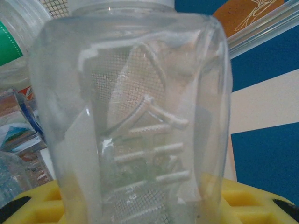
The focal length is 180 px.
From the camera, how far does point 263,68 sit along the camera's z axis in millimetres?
437

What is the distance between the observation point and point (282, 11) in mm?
399

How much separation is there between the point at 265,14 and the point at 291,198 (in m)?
0.40

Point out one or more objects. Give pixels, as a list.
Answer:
- clear bottle (136, 117)

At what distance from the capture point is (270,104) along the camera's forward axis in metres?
0.41

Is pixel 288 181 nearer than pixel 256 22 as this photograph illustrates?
Yes

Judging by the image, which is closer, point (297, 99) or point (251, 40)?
point (297, 99)

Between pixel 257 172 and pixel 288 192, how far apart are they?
6.2cm

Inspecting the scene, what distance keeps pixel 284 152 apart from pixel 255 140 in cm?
6.0

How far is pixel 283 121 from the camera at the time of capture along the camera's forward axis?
0.39m

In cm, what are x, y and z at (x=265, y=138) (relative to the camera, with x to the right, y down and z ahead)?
(26.1, 5.9, 40.8)

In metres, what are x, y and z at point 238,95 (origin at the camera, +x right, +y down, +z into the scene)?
(0.234, -0.042, 0.476)

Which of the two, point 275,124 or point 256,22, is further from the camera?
point 256,22

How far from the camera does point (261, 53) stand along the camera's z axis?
0.45 meters

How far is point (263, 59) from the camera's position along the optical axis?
441 millimetres

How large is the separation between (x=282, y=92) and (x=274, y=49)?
4.21 inches

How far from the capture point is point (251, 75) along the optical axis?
0.46m

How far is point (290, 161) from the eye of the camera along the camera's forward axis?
363mm
